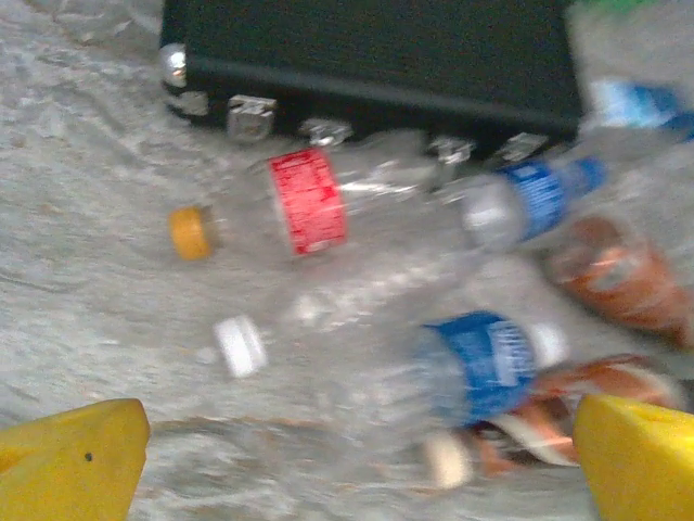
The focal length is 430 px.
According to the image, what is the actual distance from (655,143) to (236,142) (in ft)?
1.209

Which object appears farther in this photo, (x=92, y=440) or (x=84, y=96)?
(x=84, y=96)

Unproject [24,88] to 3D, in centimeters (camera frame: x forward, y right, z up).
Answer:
(26.3, -20.5, 10.8)

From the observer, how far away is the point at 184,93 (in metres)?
0.244

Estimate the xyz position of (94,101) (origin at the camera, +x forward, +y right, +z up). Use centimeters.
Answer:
(27.3, -16.7, 10.4)

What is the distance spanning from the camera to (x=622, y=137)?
35.9 cm

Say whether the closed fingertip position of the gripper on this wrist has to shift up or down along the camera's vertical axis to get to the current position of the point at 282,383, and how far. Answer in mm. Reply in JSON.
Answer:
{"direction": "down", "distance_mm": 41}

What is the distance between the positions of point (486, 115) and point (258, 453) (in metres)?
0.259

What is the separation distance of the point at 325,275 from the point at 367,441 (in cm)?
10.8

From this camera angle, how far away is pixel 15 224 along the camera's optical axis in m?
0.243

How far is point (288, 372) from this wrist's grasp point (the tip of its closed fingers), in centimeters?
18.1

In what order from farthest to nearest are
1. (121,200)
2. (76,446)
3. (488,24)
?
(488,24) > (121,200) > (76,446)

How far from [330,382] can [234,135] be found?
0.171 m

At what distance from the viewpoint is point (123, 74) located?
283 millimetres

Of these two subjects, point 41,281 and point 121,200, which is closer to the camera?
point 41,281

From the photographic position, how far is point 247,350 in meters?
0.222

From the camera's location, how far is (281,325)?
272mm

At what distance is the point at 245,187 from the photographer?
0.947 ft

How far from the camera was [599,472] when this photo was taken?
84 millimetres

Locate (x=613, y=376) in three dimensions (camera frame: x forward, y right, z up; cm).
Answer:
(26.7, 16.6, -7.3)

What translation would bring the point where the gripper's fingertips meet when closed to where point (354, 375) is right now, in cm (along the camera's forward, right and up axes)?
(17.7, 0.0, -3.7)

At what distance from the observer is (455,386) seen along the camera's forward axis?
232 mm

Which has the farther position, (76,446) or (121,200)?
(121,200)

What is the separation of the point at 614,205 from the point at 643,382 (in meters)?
0.184

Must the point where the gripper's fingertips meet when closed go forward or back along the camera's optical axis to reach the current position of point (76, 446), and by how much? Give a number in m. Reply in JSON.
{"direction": "back", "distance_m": 0.021}

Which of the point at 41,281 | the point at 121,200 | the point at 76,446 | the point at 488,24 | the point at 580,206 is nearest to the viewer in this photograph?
the point at 76,446

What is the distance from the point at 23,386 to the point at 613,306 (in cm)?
37.4
